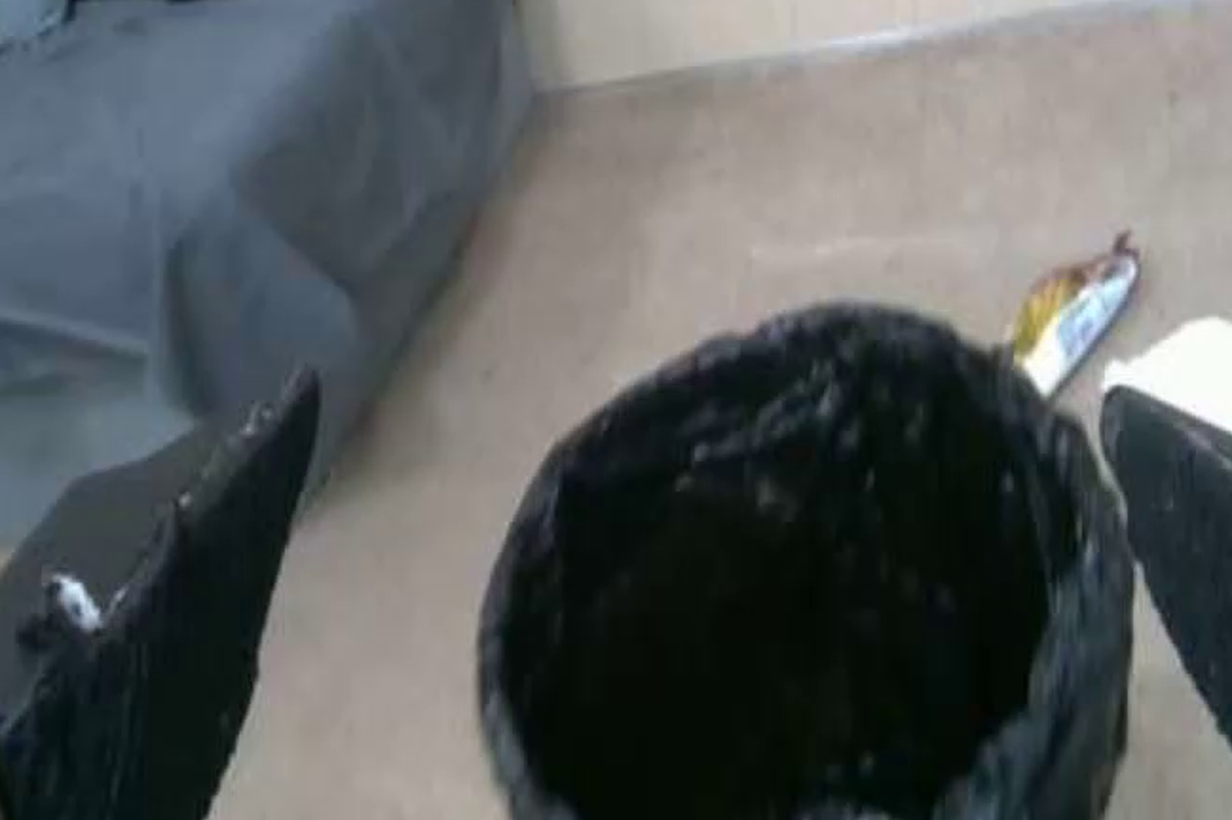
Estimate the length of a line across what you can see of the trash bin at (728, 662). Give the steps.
Physical size ≈ 23.5 cm
Edge pixels: (481, 662), (1128, 662)
Size in pixels = 1128 − 481 = 647 px
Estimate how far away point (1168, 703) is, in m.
0.572
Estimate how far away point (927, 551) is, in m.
0.463
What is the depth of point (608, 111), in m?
1.356
